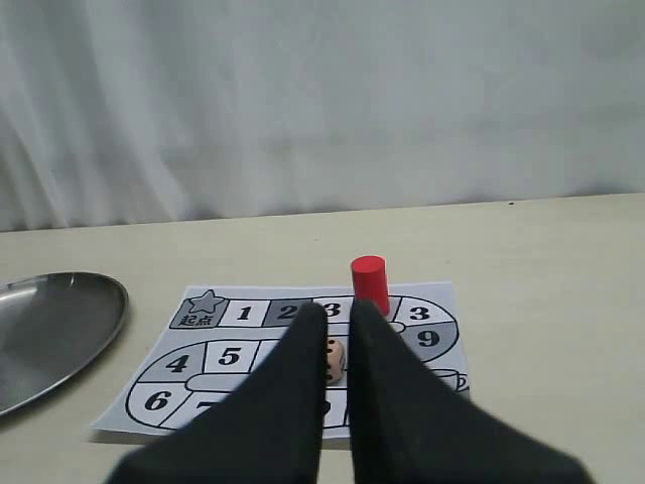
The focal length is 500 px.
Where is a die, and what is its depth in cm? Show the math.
Position in the image: (335, 347)
Endpoints: (334, 382), (336, 339)
Size in pixels = √((336 − 334)² + (382 − 339)²) = 43 px
Real size ≈ 3.5 cm
Depth = focal length × real size / size in pixels = 500 × 3.5 / 43 = 40.7 cm
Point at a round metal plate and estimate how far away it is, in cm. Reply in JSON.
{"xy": [61, 318], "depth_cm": 55.8}
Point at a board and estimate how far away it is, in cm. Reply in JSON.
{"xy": [220, 333], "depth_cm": 49.7}
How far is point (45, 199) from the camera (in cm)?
79.9
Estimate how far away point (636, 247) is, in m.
0.547
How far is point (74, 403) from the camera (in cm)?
43.3
